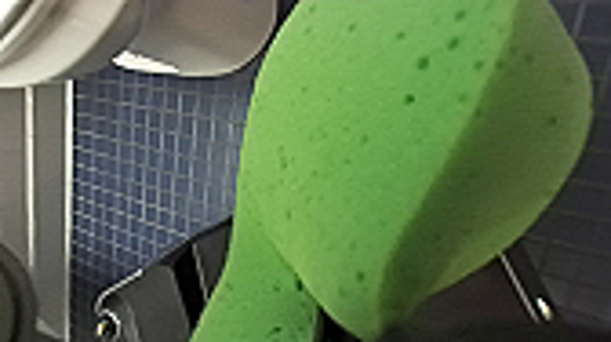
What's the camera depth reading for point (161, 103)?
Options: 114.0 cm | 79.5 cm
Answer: 79.5 cm
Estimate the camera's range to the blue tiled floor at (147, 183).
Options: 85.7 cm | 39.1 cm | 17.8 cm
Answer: 85.7 cm
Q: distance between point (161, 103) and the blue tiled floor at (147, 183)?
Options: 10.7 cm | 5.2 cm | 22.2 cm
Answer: 22.2 cm
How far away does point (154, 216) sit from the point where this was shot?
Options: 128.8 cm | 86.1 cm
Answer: 86.1 cm
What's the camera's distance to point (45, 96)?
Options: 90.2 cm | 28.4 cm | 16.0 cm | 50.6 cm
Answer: 90.2 cm
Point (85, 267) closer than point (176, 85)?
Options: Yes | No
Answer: No
